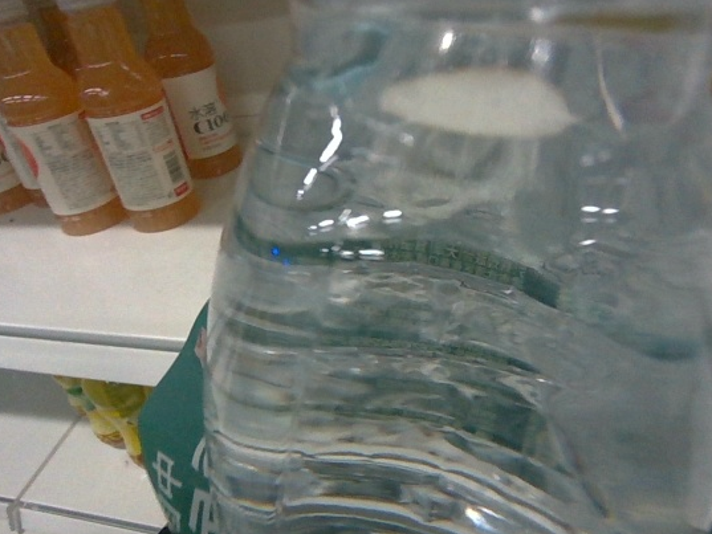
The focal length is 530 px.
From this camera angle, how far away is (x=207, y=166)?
529 mm

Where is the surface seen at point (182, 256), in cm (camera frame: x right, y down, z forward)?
(-14.3, -0.9, 43.7)

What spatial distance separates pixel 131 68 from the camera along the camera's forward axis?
41.1 cm

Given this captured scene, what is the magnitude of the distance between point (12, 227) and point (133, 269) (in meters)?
0.197

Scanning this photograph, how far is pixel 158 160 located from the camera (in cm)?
42.9

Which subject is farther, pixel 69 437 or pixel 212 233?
pixel 69 437

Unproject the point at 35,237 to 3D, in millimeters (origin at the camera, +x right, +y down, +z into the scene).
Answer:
(-307, -28, 503)

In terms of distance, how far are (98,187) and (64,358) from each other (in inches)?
6.29

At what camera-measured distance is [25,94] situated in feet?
1.366

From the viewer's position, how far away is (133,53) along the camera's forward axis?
16.31 inches

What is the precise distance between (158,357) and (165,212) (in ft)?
0.500

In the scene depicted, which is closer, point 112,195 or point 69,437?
point 112,195

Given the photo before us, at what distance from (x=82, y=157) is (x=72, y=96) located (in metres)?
0.050

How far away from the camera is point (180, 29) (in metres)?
0.478

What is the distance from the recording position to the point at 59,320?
390mm

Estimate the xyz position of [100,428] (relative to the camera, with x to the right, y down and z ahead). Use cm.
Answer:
(-30.3, 19.2, 62.4)

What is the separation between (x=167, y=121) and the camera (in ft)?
1.410

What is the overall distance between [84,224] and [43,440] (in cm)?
38.9

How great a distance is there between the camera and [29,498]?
0.632m

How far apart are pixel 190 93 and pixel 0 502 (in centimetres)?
54.2

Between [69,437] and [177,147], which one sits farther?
[69,437]
